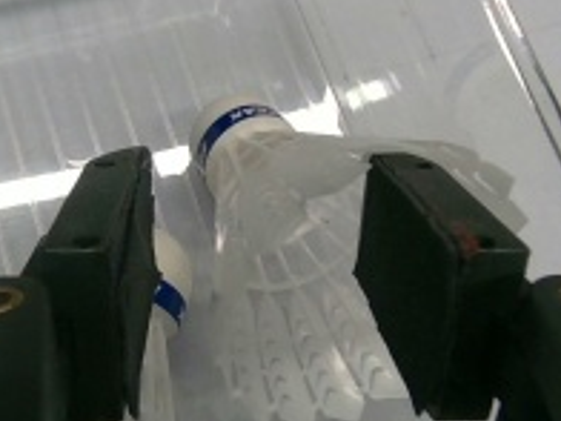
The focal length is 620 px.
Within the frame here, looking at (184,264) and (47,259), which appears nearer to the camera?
(47,259)

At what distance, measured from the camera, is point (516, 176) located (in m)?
0.20

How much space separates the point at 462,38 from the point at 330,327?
0.11 m

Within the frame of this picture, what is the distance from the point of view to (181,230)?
0.17 meters

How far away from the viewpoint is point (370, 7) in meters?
0.20

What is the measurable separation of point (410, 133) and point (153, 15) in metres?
0.09

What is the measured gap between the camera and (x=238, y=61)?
0.19 meters

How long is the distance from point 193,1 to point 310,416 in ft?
0.41

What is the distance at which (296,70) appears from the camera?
0.627ft

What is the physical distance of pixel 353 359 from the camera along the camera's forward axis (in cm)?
16.5

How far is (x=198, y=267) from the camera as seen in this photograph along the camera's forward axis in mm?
166

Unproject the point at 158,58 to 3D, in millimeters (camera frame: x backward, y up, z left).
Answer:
(-183, 45, 36)

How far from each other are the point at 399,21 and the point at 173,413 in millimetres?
139

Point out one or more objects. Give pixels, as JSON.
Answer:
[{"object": "shuttlecock", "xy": [293, 273]}]

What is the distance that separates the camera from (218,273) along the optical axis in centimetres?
16.5

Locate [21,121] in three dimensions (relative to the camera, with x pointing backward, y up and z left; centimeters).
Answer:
(-16.9, 2.5, 7.2)

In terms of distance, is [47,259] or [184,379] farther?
[184,379]

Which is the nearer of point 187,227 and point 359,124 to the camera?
point 187,227
